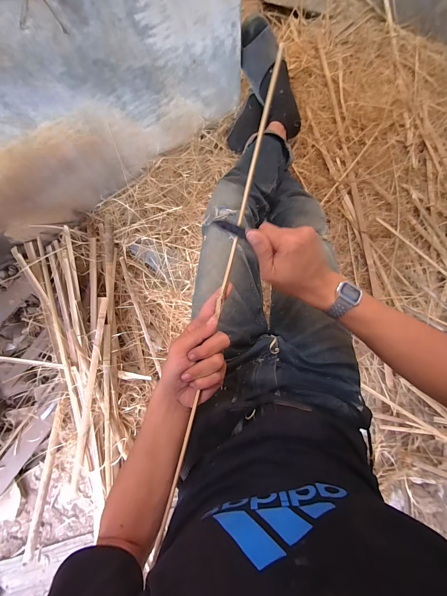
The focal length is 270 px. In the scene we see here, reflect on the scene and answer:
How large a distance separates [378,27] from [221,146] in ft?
2.502

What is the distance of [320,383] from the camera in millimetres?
498

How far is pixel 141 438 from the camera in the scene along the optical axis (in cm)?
38.2

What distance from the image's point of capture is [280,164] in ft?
2.449

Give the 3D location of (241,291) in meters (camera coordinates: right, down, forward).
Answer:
(0.038, -0.013, 0.567)

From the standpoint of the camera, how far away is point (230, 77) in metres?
0.823

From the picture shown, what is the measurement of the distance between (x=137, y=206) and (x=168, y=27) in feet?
1.534

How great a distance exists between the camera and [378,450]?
794mm

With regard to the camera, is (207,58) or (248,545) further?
(207,58)

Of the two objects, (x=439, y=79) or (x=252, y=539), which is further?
(x=439, y=79)

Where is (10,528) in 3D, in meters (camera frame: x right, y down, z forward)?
(-0.647, 0.700, 0.828)

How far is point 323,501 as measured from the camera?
30.6 cm

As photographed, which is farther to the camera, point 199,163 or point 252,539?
point 199,163

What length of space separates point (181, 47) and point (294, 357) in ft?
2.640

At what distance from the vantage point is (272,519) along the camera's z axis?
0.949ft

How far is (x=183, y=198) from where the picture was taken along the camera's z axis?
926 millimetres

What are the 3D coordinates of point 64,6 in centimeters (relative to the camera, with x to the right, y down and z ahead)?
(-29.3, -53.8, 50.1)

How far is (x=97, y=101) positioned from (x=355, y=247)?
0.822m

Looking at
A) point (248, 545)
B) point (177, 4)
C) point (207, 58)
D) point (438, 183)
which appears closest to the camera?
point (248, 545)

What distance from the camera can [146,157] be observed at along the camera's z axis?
940 millimetres

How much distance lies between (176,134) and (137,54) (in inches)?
11.89

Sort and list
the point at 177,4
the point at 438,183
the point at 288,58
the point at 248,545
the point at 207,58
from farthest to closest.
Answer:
the point at 288,58 → the point at 438,183 → the point at 207,58 → the point at 177,4 → the point at 248,545

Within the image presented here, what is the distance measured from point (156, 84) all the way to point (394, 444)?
1210 millimetres
